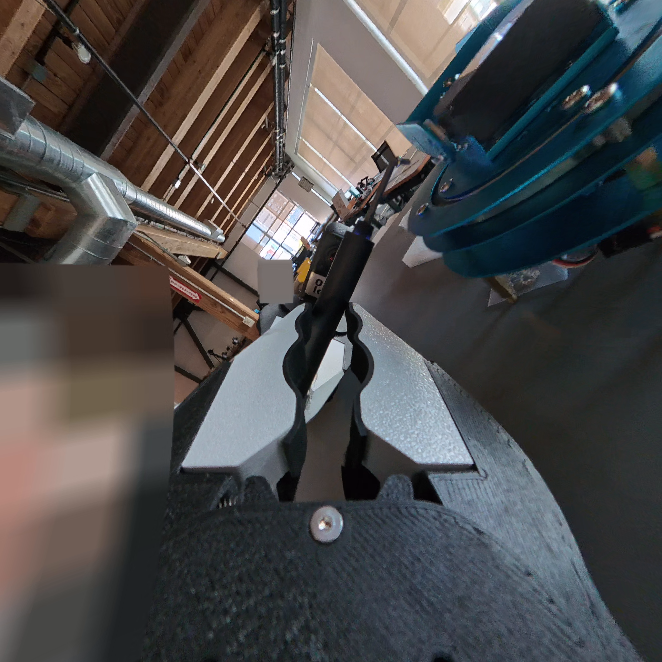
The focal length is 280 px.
What's the distance to the surface at (428, 477) from the camera position? Give it in cm. A rough figure will do.

around 6 cm

ok so the silver duct at (89, 179) and the surface at (659, 80), which one is further away from the camera in this shot

the silver duct at (89, 179)

What's the straight distance from the silver duct at (89, 179) over to the surface at (423, 19)? Give it in cm. A rough figure will do.

around 410 cm

Does the gap between the lens and the surface at (124, 139) exceed 200 cm?

yep

distance from camera to the surface at (423, 19)? Give it in cm. A rough figure will do.

around 332 cm

what's the real distance the surface at (356, 60) to the surface at (227, 432)
Give it in cm. A rough figure will do.

around 590 cm

